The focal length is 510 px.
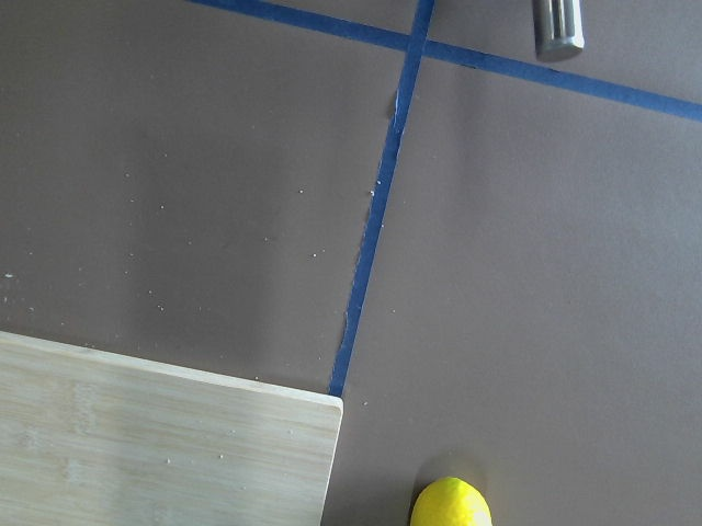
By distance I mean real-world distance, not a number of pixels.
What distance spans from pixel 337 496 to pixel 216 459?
0.090 metres

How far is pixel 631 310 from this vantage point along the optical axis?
0.344 m

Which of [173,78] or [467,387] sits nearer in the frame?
[173,78]

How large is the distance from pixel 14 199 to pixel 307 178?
194 millimetres

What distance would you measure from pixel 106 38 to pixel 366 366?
270 mm

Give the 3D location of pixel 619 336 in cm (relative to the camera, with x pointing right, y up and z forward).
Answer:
(18.2, -5.2, 34.6)

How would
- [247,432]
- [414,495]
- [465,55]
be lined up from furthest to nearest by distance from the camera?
[414,495]
[247,432]
[465,55]

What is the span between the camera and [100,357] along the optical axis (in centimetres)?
33.6

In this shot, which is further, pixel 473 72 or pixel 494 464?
pixel 494 464

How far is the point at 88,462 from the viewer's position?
0.344 metres

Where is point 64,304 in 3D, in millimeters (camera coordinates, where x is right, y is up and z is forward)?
(-195, -29, 343)

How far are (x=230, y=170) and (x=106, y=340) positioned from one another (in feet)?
0.476

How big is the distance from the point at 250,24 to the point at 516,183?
196 mm

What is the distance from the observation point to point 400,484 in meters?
0.363

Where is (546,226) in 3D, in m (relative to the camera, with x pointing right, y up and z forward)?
(0.128, 0.023, 0.335)

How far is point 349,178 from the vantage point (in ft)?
1.082

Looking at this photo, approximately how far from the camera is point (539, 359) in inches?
13.74

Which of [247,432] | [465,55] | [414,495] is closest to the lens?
[465,55]

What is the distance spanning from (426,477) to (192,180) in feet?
0.859

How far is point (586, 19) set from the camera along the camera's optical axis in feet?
1.033

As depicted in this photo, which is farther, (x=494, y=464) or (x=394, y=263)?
(x=494, y=464)

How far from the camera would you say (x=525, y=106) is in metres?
0.323

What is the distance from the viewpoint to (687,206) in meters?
0.333
